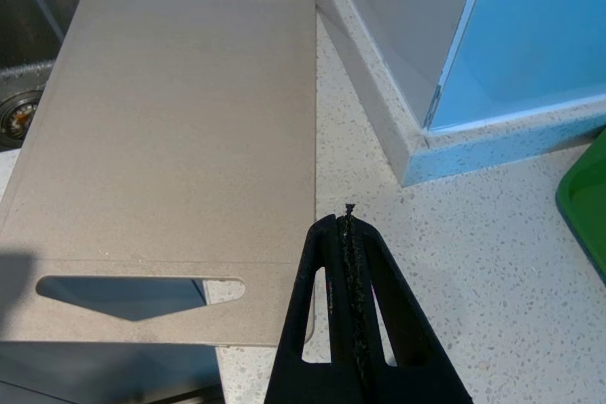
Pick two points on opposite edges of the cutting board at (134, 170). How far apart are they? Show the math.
Physical span ~ 25.2 cm
Edges: (15, 168), (314, 173)
Span in pixels = sqrt((314 - 15)**2 + (173 - 168)**2) = 299 px
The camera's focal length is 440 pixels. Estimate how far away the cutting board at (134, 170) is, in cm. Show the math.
Depth = focal length * physical span / span in pixels = 440 * 25.2 / 299 = 37.1 cm
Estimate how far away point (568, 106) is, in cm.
33.5
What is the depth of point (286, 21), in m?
0.44
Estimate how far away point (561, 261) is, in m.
0.32
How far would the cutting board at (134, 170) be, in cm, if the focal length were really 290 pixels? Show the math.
Depth = focal length * physical span / span in pixels = 290 * 25.2 / 299 = 24.4 cm
